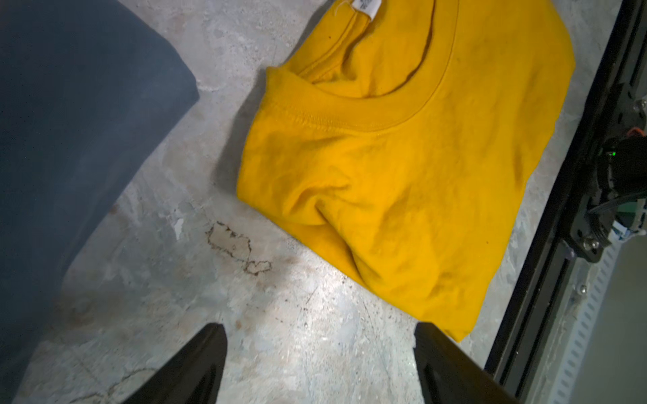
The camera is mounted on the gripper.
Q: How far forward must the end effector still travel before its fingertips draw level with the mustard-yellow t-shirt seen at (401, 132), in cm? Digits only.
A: 10.0
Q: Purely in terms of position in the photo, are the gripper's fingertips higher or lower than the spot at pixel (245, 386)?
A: higher
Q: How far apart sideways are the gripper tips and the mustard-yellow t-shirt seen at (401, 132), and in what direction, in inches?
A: 2.2 right
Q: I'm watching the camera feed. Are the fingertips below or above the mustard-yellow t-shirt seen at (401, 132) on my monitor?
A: below
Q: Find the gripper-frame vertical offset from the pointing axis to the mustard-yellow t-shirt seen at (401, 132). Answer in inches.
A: 2.3 up
